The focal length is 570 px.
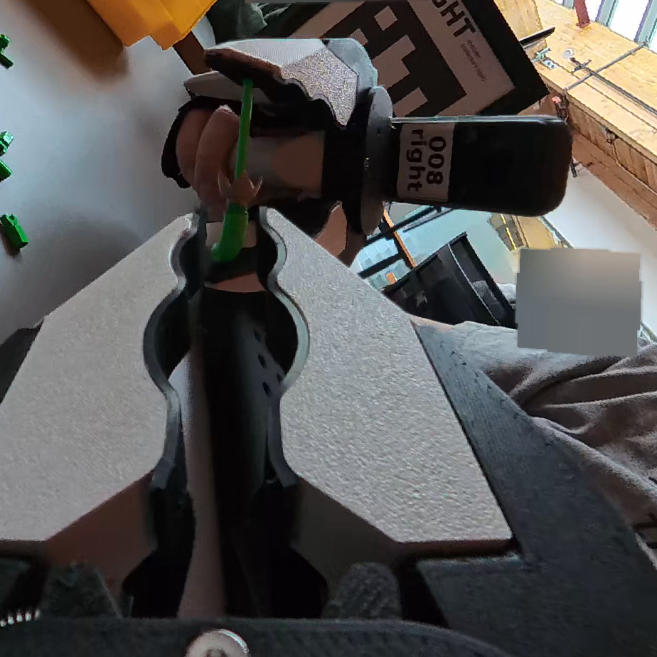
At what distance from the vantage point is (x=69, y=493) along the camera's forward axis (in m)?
0.07

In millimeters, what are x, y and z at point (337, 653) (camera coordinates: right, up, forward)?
(0, -28, 55)

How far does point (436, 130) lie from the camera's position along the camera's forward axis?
289 millimetres

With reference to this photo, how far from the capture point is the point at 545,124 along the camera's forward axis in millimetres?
261

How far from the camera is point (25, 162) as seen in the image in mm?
237

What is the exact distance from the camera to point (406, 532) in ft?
0.23

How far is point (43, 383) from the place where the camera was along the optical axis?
0.08 m

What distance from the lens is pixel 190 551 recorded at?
0.753ft

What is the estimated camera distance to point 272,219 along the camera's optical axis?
12.4cm

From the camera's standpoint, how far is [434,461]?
0.256ft
